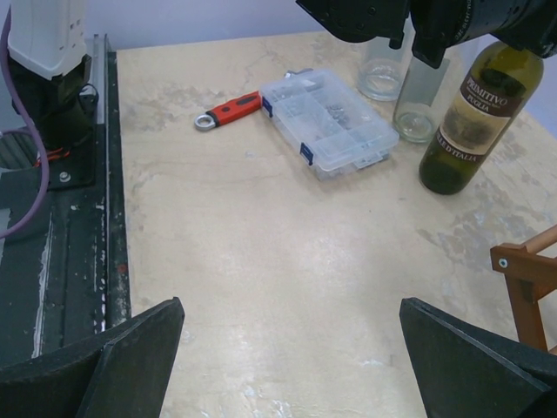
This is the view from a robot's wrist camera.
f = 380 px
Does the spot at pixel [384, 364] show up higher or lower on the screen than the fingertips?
The spot at pixel [384, 364] is lower in the picture.
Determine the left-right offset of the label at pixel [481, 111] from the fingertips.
My estimate is 8.5 inches to the right.
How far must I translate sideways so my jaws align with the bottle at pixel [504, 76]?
Around 8.9 inches to the right.
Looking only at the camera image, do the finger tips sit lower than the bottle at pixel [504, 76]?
Yes.
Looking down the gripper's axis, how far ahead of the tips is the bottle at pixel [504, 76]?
12.0 inches in the pointing direction.
